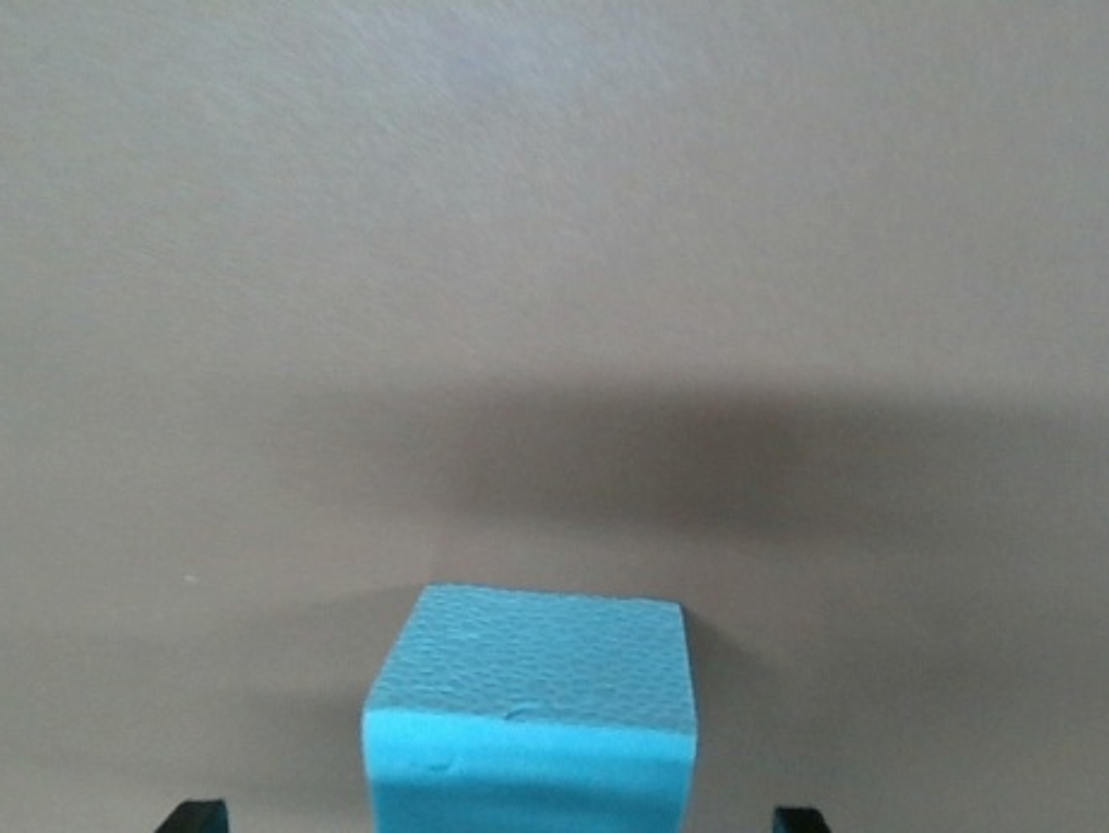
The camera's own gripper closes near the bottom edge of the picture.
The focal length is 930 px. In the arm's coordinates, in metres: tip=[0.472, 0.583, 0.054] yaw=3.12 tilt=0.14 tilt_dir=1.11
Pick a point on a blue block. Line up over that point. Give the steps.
Blue block: pixel (529, 716)
Where the gripper would land: (514, 800)
Gap right in the picture ≈ 0.003 m
Gap up in the picture ≈ 0.016 m
Picture right, in the arm's axes = (cos(yaw), sin(yaw)) = (cos(3.12), sin(3.12)) = (-1.000, 0.022)
Picture up, in the arm's axes = (-sin(yaw), cos(yaw)) = (-0.022, -1.000)
Move = gap right * picture right + gap up * picture up = 0.003 * (-1.000, 0.022) + 0.016 * (-0.022, -1.000) = (-0.003, -0.016) m
New position = tip + move = (0.472, 0.583) + (-0.003, -0.016) = (0.469, 0.567) m
Length of the move = sqrt((-0.003)^2 + (-0.016)^2) = 0.016 m
Lined up already (within 0.02 m)? 0.016 < 0.02, so yes
